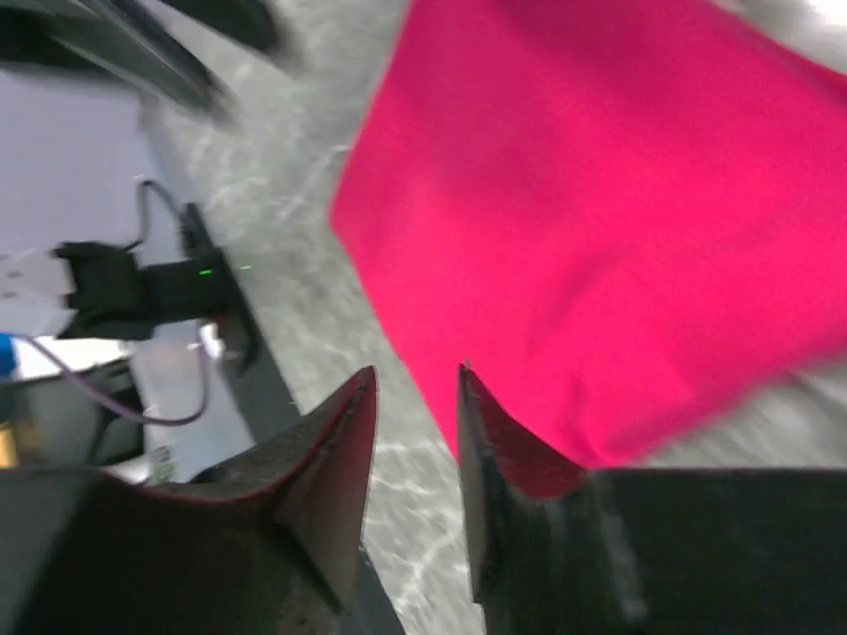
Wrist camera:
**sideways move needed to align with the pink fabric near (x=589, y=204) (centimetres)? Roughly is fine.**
6 cm right

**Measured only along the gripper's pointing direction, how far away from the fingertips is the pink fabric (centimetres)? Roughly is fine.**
about 7 cm

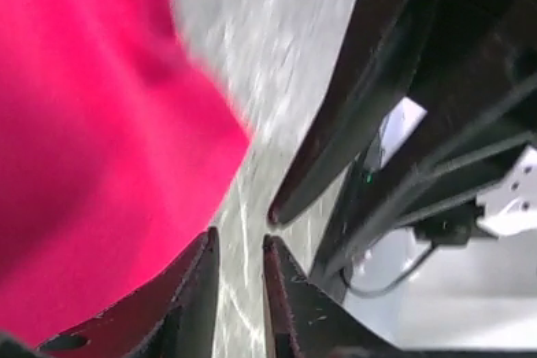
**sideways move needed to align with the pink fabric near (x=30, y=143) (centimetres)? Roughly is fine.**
6 cm left

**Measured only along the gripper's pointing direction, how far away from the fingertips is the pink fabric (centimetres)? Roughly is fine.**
about 3 cm

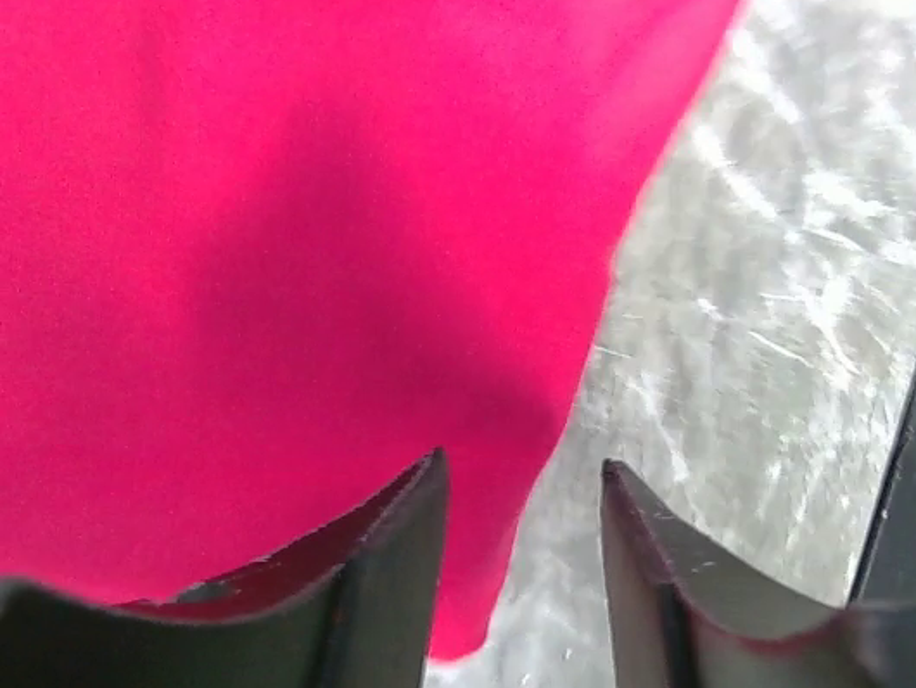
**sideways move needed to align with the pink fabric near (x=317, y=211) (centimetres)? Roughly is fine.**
5 cm left

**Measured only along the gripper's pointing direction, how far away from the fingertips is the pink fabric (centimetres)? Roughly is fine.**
about 4 cm

